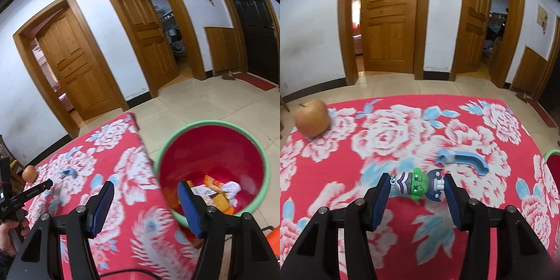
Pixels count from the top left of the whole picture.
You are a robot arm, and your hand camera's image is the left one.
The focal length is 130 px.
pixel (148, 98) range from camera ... 1.81 metres.
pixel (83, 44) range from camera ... 1.34 metres.
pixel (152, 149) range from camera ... 1.08 metres.
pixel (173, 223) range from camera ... 0.15 metres.
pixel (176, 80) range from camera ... 2.10 metres.
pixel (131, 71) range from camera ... 1.54 metres.
